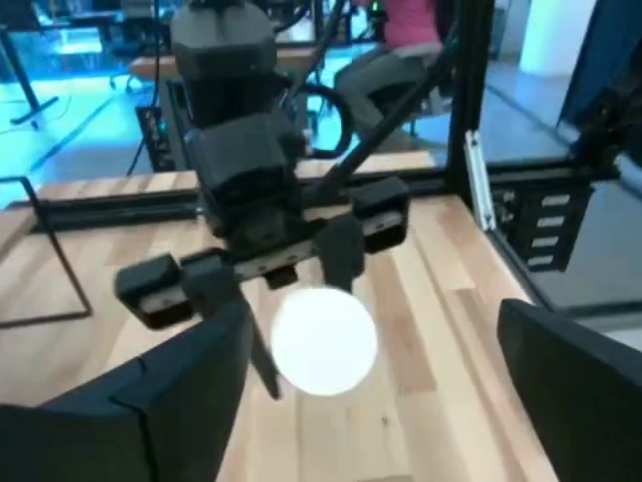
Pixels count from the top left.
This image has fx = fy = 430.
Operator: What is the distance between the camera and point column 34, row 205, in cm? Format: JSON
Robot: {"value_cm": 44}
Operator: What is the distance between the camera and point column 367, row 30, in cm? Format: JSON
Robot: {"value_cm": 198}
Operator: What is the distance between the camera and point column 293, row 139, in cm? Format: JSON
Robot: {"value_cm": 23}
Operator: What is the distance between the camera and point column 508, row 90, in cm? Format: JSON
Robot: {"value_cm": 376}
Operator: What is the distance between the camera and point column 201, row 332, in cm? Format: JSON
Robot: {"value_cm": 9}
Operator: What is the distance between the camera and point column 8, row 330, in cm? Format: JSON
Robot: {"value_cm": 51}
